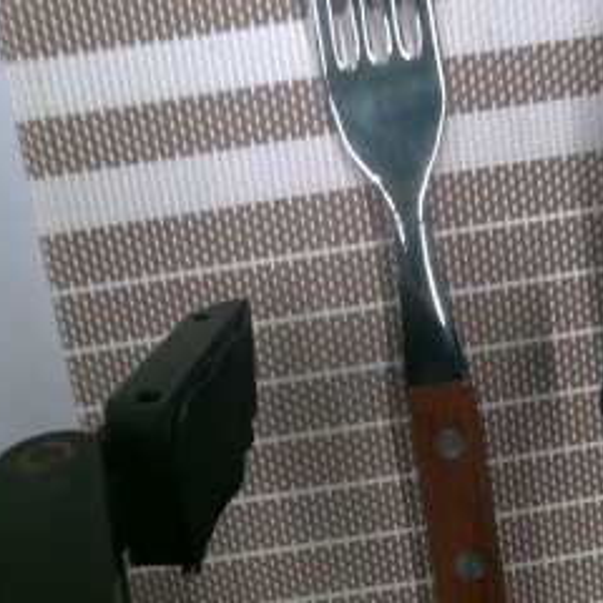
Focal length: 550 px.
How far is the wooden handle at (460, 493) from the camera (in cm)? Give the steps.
Real span: about 1.4 cm
Edge pixels: (422, 499), (492, 489)
Apparent span = sqrt((492 - 422)^2 + (499 - 489)^2) = 71 px
Distance from the camera = focal length * real span / apparent span = 550 * 1.4 / 71 = 10.8 cm
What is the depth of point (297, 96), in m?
0.110
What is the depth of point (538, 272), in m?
0.116
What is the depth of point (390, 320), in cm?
11.7
